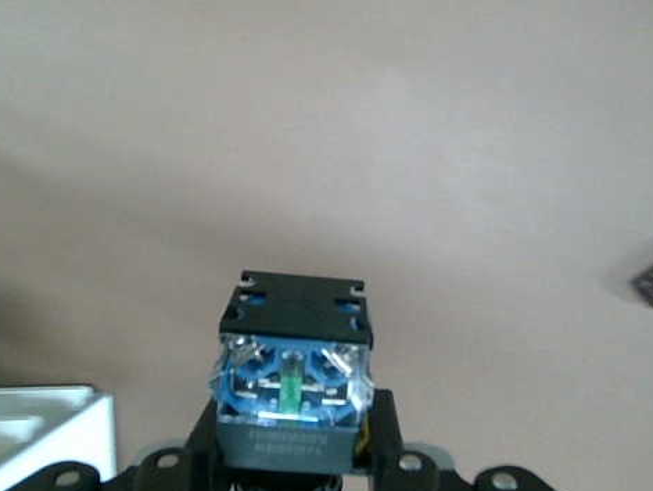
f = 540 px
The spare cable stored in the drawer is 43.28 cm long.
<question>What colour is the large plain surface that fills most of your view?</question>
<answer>The surface is a pale greyish beige.</answer>
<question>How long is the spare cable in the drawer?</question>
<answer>43.28 cm</answer>
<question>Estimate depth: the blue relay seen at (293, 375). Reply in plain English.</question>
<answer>Roughly 134 millimetres from the viewpoint.</answer>
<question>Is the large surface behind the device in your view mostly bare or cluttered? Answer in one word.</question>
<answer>Bare</answer>
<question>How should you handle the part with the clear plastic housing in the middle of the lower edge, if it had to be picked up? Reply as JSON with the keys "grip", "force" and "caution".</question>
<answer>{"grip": "hold it by opposite sides of the housing", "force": "gentle", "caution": "avoid cracking the clear plastic or pulling on any wiring"}</answer>
